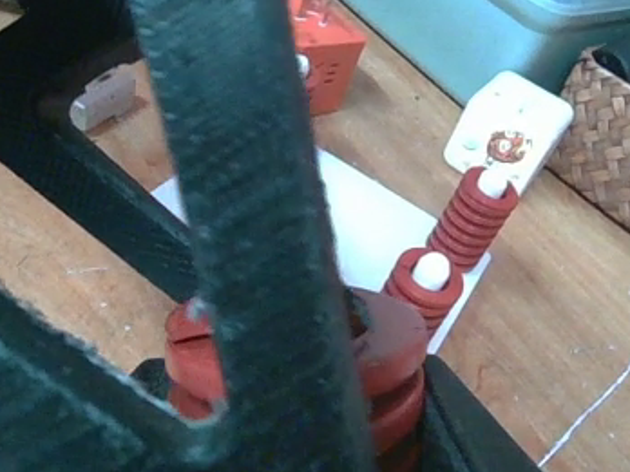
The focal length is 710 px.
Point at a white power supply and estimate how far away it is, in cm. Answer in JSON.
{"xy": [515, 123], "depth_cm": 42.9}
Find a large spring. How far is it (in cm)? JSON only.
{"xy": [390, 349], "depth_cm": 7.5}
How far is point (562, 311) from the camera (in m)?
0.392
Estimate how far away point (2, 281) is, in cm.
31.4
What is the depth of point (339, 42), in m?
0.440
